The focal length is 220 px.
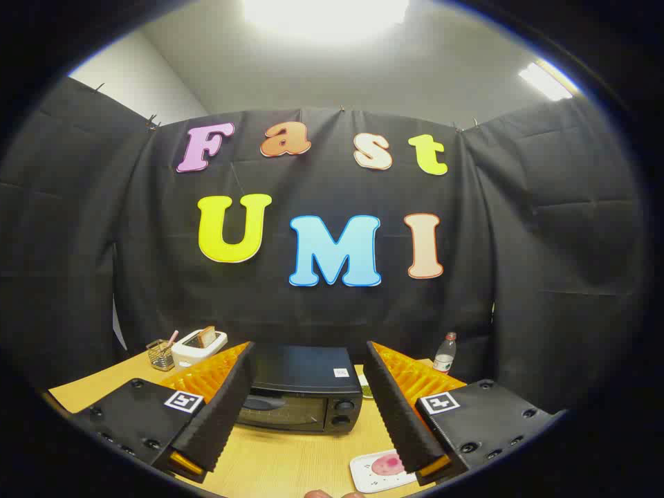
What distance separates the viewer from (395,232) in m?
0.867

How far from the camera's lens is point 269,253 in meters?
0.810

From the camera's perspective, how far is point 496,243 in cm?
81.0

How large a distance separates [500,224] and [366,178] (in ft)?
2.210

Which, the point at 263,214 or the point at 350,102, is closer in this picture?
the point at 263,214

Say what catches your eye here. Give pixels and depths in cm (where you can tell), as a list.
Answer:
- table (277, 463)
- plate (363, 477)
- toaster oven (299, 391): 30.9 cm

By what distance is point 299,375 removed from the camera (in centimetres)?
37.3

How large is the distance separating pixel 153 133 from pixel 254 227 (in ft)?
3.225

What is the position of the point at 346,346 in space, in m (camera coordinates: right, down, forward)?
(0.063, 0.431, 0.787)

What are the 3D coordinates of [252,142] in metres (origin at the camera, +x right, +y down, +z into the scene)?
(-0.358, -0.571, 0.877)

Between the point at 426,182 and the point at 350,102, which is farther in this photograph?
the point at 350,102

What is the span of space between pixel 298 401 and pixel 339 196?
79.6 centimetres

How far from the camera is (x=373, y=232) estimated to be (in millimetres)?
856

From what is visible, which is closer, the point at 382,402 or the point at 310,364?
the point at 382,402

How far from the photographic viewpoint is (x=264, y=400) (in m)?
0.277

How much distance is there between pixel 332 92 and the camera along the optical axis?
1750 millimetres

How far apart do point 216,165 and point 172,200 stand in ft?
0.891

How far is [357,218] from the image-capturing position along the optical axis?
859mm
